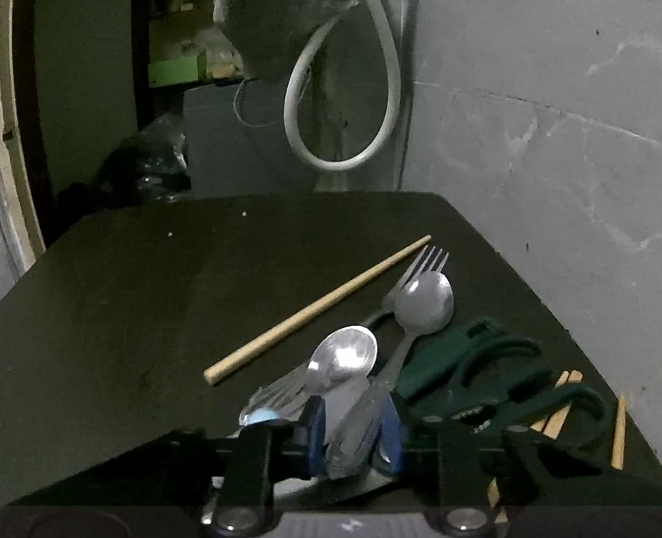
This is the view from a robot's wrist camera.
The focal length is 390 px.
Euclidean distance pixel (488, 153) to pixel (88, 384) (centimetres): 37.6
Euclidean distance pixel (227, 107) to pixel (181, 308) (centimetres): 84.4
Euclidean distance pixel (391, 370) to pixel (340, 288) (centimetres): 8.7
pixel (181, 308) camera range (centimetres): 25.6
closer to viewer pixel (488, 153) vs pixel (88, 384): pixel (88, 384)
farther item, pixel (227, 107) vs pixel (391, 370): pixel (227, 107)
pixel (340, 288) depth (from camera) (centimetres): 26.5
